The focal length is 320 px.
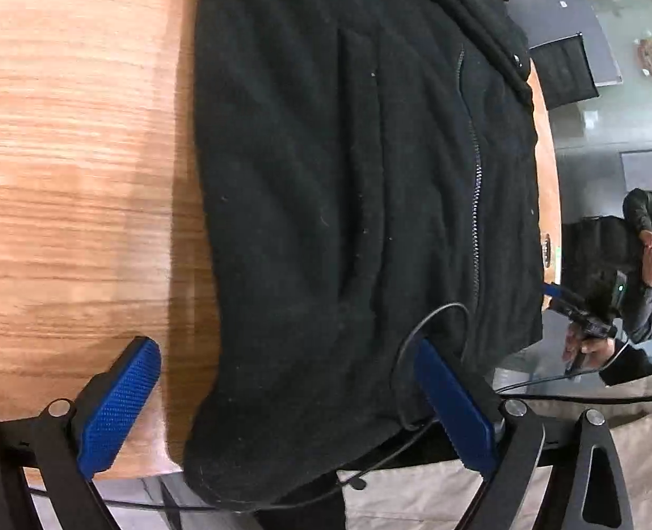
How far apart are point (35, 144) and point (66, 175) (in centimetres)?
2.1

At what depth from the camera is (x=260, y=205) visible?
5.11 inches

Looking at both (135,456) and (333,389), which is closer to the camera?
(135,456)

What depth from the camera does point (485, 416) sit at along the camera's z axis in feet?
0.223

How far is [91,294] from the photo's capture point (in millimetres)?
104

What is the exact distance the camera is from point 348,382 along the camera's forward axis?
0.166 meters

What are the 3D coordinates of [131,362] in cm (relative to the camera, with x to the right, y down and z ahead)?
(-5.9, 3.1, 8.4)

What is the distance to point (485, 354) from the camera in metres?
0.286

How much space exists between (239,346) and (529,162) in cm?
41.7

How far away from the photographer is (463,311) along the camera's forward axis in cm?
22.7

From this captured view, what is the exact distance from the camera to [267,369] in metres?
0.136

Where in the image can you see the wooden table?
[14, 137]

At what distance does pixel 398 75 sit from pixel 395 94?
0.055 feet

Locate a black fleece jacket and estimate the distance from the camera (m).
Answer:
[356,195], 0.159 m

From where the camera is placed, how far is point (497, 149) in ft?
0.915

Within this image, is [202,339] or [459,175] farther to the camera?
[459,175]

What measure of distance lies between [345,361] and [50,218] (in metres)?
0.153

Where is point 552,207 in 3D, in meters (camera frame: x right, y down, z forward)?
(0.508, -0.115, 0.583)

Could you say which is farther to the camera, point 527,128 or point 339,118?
point 527,128
